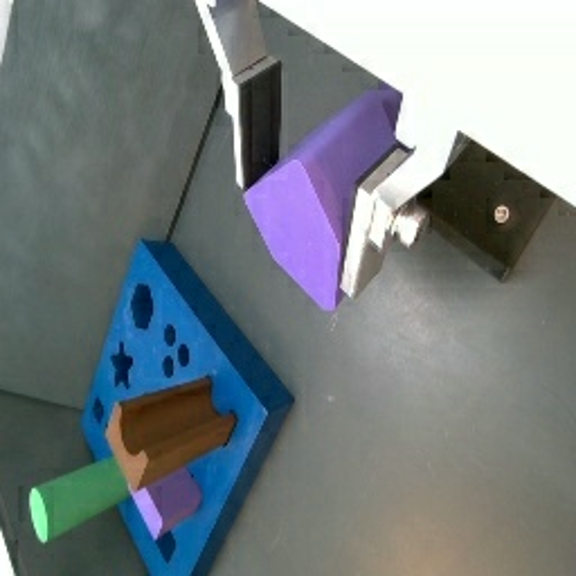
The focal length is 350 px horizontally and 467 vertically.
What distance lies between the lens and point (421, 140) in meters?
0.093

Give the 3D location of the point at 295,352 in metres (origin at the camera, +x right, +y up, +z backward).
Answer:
(0.015, -0.047, -0.361)

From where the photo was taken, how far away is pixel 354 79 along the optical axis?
1.073 feet

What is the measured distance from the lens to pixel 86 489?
0.371 m

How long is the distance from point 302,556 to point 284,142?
1.050 feet

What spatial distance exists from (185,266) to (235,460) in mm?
188

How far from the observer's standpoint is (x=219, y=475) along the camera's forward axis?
0.350 meters

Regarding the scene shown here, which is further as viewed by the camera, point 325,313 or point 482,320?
point 325,313

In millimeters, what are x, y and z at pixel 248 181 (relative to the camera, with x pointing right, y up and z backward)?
(-15, 38, -162)

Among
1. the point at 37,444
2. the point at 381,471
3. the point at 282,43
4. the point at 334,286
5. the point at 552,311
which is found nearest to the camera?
the point at 334,286

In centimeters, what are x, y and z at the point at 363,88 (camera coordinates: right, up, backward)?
(7.5, 13.9, -32.2)

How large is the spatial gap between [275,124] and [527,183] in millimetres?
202

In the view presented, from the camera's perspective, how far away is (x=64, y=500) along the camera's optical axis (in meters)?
0.351

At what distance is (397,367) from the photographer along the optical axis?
1.006 ft

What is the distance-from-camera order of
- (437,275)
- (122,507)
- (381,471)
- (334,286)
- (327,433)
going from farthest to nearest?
1. (122,507)
2. (327,433)
3. (381,471)
4. (437,275)
5. (334,286)

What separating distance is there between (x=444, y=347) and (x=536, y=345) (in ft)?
0.204

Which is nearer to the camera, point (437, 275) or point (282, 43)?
point (437, 275)

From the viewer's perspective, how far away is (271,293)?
1.238 ft

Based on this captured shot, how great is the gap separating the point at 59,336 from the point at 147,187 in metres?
0.202

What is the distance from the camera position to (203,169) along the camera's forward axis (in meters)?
0.431

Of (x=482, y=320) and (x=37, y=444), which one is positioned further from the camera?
(x=37, y=444)

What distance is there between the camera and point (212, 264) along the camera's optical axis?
422mm

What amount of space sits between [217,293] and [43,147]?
0.232m
